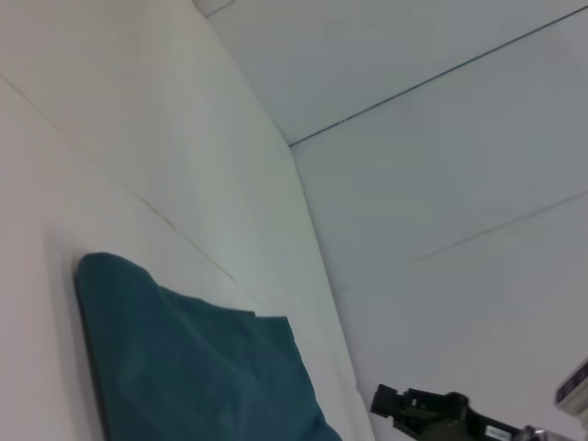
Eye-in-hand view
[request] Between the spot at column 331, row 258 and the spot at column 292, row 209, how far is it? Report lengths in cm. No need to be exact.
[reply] 14
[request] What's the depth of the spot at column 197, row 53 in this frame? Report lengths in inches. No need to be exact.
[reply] 32
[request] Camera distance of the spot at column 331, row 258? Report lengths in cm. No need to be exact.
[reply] 108
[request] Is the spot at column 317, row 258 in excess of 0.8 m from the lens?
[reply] yes
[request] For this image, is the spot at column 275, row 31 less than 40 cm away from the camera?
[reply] no
